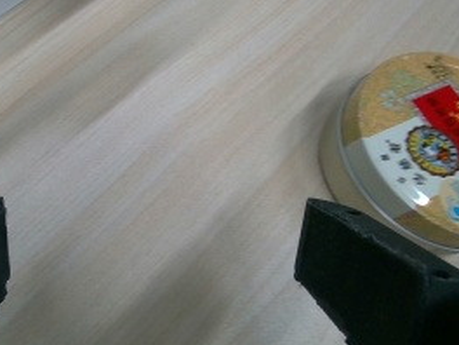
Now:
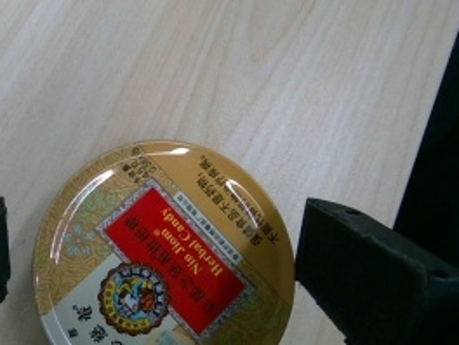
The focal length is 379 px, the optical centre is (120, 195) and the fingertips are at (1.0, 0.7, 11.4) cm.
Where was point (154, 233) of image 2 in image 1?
[449, 113]
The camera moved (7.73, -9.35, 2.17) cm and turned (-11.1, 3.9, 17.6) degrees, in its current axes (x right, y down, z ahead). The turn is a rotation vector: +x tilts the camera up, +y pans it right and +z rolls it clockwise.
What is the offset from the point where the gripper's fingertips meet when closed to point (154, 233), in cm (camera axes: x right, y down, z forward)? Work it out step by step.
In image 1: (449, 113)
Lens distortion: small
With the camera's turn undone = (449, 113) rotated by (11.1, -3.9, -17.6) degrees = (381, -58)
Shift in y = -58 - 233 = -291 px
Pixels from centre = -58 - 195 = -253 px
Depth = (focal length * move down - pixels from centre * move ahead) / shift = (379 * (-9.35) - (-253) * 2.17) / (-291) = (-3543.65 - (-549.01)) / (-291) = -2994.64 / (-291) = 10.3 cm
Right of the camera = (x - centre x) * depth / focal length = (154 - 120) * 10.3 / 379 = 0.9 cm
Down from the camera = (y - centre y) * depth / focal length = (233 - 195) * 10.3 / 379 = 1.0 cm
From the fingertips = (right, down, depth) - fingertips = (0.9, 1.0, 10.3) - (1.0, 0.7, 11.4) = (-0.1, 0.3, -1.1) cm
If I closed now, would that point be between the fingertips? yes
